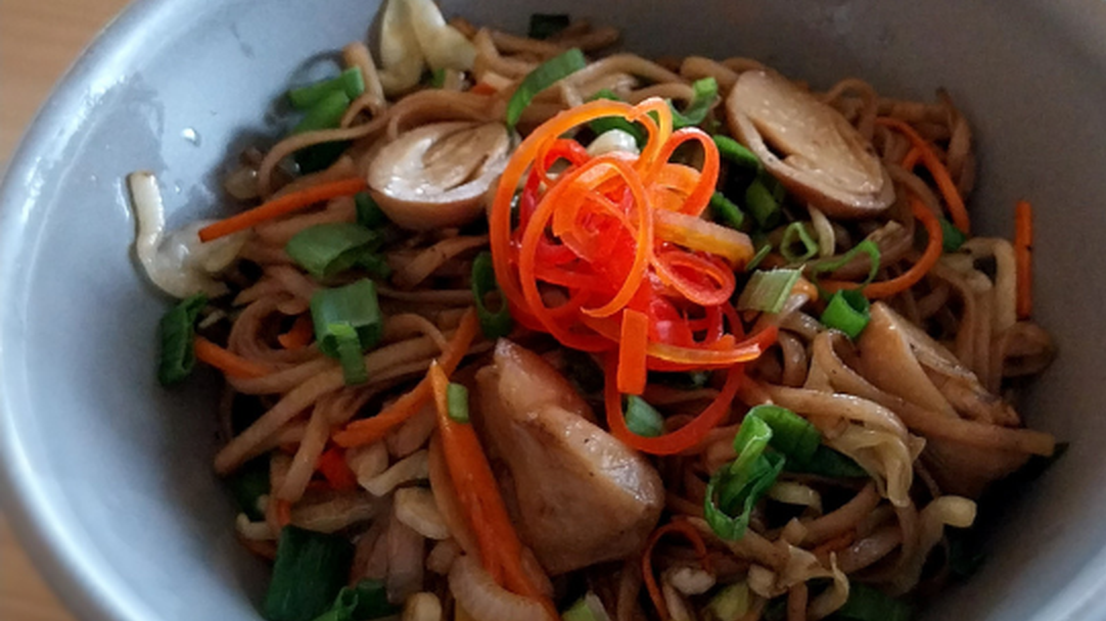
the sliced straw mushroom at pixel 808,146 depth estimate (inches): 15.5
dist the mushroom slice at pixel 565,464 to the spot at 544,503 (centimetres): 1.0
